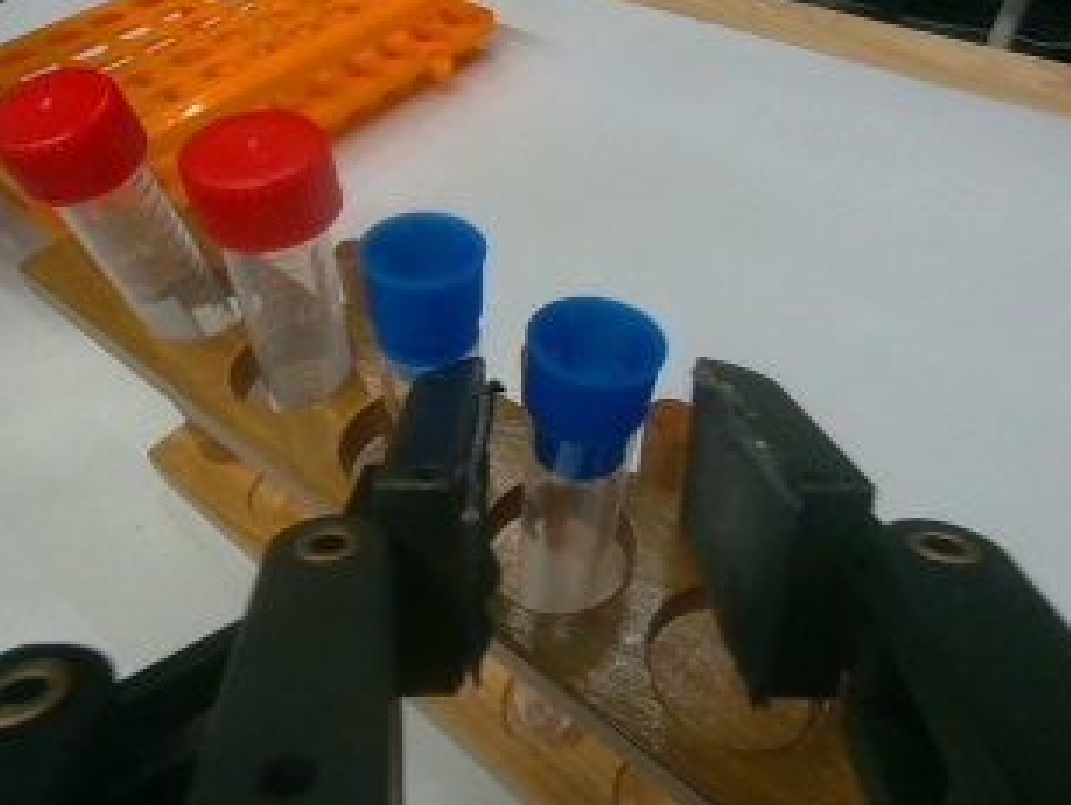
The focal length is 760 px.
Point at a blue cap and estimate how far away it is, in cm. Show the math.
Location: (593, 341)
Opposite edges: (595, 299), (595, 477)
Span in pixels = 477 - 299 = 178 px
Actual span: about 1.9 cm
Depth = focal length * actual span / span in pixels = 760 * 1.9 / 178 = 8.1 cm
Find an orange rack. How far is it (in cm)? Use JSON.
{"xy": [327, 43], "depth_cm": 32.0}
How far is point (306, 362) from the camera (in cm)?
12.7
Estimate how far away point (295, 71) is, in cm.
31.2
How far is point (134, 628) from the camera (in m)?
0.20
